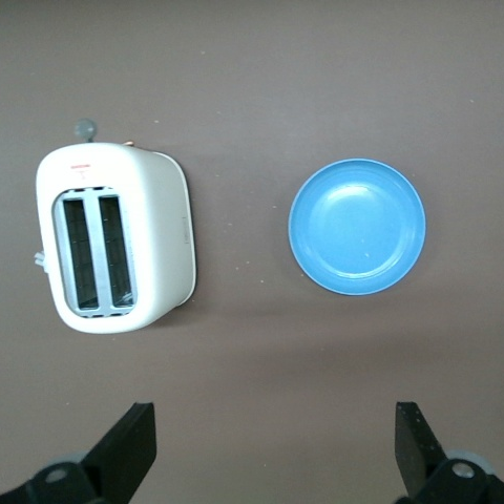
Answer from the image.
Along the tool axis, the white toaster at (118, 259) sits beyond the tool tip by 32.9 centimetres.
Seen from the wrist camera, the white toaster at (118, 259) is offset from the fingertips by 21.4 centimetres left.
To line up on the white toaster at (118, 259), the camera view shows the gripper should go up.
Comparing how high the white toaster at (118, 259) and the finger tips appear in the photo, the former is higher.
